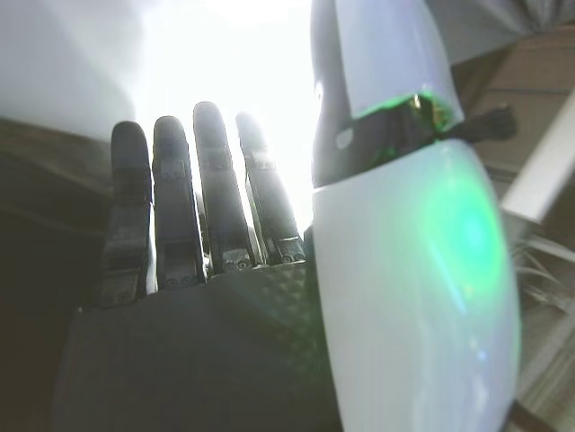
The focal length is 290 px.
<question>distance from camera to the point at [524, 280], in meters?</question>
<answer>1.34 metres</answer>
